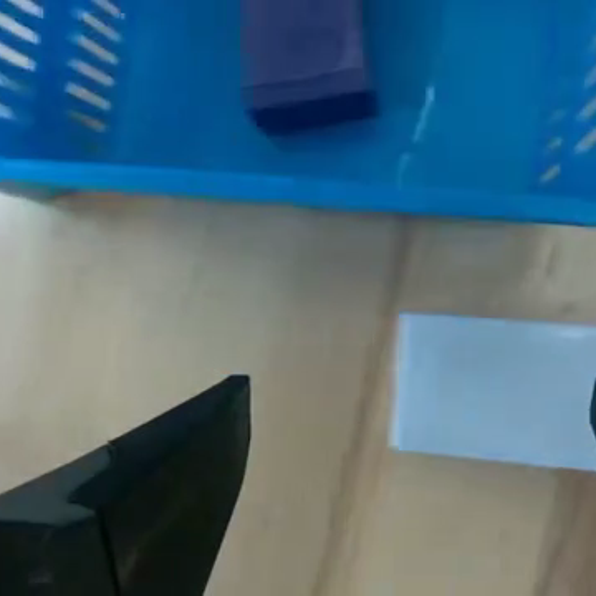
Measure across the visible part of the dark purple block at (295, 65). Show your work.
Actual size ~ 3.3 cm
Endpoints: (243, 67), (365, 63)
Size in the image = sqrt((365 - 243)**2 + (67 - 63)**2) = 122 px
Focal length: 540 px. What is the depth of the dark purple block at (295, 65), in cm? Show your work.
Distance from the camera = focal length * actual size / size in the image = 540 * 3.3 / 122 = 14.6 cm
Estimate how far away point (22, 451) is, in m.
0.167
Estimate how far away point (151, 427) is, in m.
0.079
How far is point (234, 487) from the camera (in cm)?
9.5
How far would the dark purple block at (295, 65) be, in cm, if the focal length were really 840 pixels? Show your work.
Distance from the camera = focal length * actual size / size in the image = 840 * 3.3 / 122 = 22.7 cm
